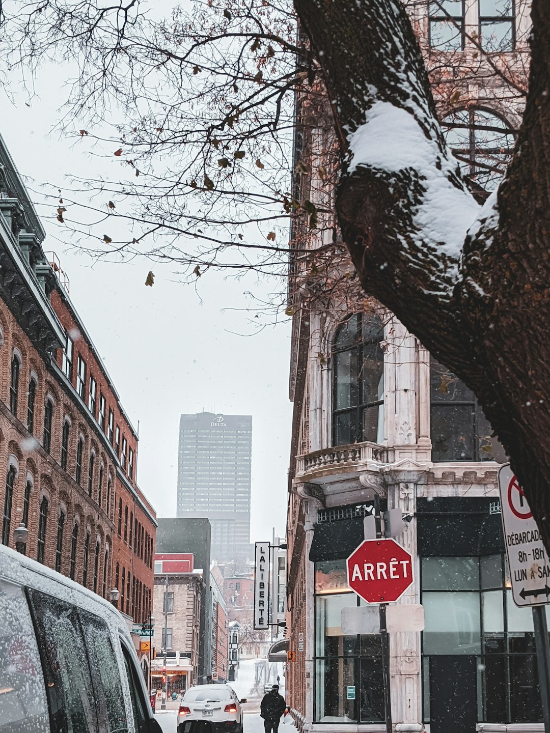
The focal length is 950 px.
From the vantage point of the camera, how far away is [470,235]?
382cm

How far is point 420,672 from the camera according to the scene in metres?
19.7

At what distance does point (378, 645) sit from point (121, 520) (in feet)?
102

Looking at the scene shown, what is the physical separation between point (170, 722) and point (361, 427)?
20919 mm

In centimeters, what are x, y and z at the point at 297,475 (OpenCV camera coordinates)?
(52, 259, 2242)

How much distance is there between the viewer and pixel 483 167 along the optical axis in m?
8.50

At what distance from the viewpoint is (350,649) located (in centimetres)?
2111

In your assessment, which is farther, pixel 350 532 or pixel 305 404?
pixel 305 404

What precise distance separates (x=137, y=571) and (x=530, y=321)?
54.8 meters

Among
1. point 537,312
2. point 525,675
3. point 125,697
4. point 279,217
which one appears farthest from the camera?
point 525,675

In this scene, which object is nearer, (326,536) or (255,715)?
(326,536)

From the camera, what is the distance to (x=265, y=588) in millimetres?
57188

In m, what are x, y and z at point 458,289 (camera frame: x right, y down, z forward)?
(0.74, -0.31, 3.81)

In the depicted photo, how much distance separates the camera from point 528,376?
3.49 metres

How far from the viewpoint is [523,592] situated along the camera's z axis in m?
5.02

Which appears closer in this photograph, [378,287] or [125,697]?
[378,287]

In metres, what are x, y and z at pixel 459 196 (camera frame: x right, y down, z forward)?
(0.81, -0.74, 4.14)

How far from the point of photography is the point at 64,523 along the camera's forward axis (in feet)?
115

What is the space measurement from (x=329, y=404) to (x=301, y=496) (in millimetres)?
2314

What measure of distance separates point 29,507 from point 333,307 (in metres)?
21.1

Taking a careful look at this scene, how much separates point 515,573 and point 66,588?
101 inches

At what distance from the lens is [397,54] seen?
4.41 meters

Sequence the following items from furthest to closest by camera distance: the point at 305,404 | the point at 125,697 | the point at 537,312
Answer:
the point at 305,404 → the point at 125,697 → the point at 537,312
